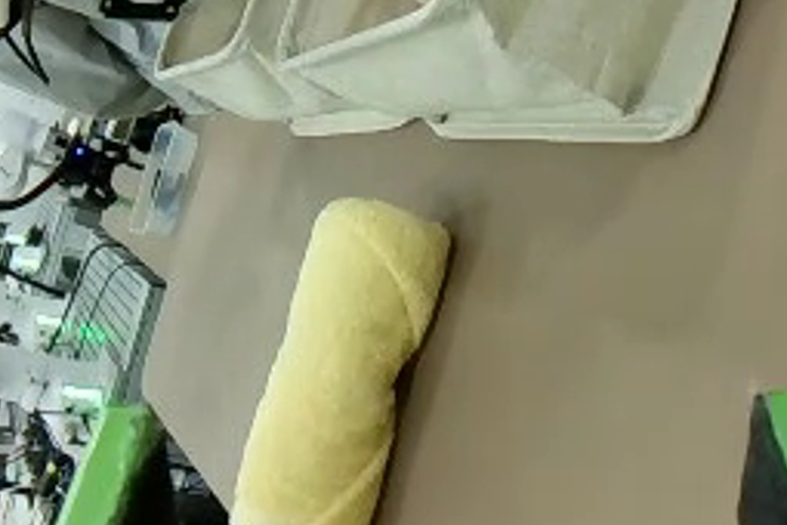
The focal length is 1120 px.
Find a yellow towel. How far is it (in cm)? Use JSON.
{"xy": [374, 260], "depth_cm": 60.7}
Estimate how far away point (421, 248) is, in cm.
61.4
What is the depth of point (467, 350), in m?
0.592
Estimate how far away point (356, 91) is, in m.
0.616
